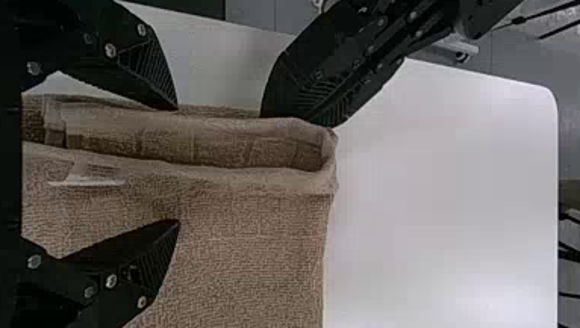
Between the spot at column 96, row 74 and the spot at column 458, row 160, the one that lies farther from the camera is the spot at column 458, row 160.
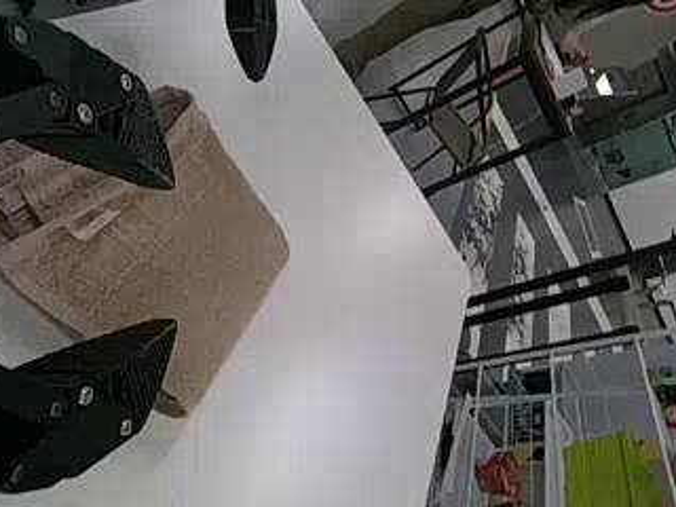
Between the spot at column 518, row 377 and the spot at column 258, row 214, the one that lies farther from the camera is the spot at column 518, row 377.
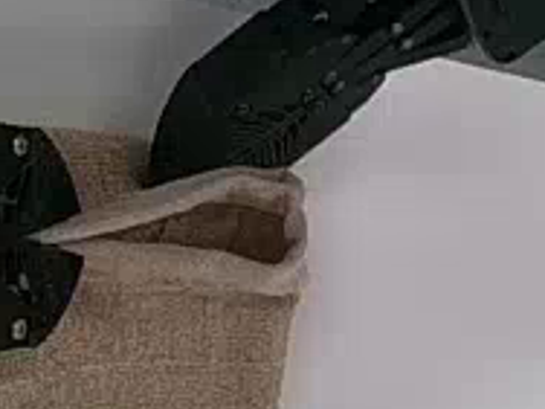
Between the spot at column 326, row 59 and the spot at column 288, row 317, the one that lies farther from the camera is the spot at column 288, row 317.
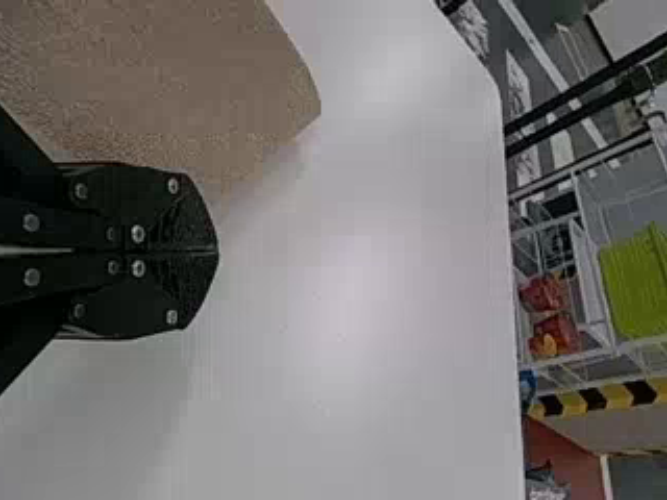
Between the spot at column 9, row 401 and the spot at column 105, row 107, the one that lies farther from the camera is the spot at column 105, row 107.
